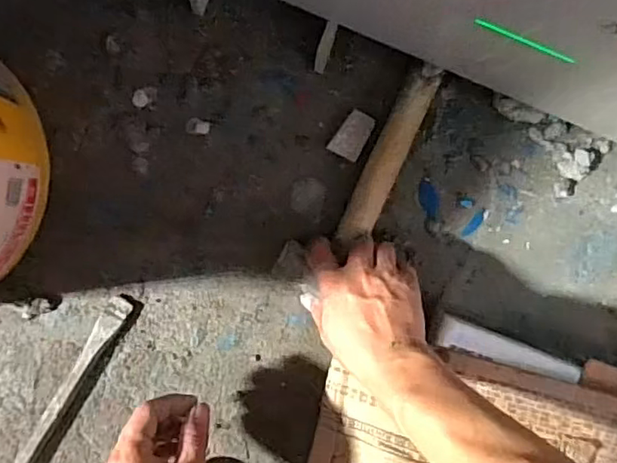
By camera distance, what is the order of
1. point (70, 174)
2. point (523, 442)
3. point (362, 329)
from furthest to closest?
1. point (70, 174)
2. point (362, 329)
3. point (523, 442)

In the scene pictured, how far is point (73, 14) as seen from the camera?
55.3 centimetres

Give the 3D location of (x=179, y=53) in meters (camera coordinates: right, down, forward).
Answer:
(-0.125, -0.172, 0.556)

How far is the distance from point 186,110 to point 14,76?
0.162 metres

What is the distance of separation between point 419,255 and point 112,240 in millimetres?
301

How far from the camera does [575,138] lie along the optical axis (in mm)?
567

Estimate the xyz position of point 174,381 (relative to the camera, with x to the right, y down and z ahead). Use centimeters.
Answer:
(-13.2, 14.7, 56.4)

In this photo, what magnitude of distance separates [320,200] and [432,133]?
0.419 feet

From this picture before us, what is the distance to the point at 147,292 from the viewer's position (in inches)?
22.04

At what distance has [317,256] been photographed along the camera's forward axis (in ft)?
1.708

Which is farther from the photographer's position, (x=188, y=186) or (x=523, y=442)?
(x=188, y=186)

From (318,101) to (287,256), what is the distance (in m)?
0.156

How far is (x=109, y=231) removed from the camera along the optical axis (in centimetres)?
55.3

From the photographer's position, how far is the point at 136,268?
55.7 centimetres

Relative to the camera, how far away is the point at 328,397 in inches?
21.37

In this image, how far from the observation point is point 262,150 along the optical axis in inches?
21.99

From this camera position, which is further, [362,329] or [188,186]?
[188,186]

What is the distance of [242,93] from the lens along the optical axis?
1.829 ft

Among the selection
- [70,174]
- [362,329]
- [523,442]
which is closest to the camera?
[523,442]

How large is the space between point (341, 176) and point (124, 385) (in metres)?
0.296

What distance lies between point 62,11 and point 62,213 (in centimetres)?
19.4

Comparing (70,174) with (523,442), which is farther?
(70,174)

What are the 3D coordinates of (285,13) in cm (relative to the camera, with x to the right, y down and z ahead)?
(-2.2, -21.1, 55.5)
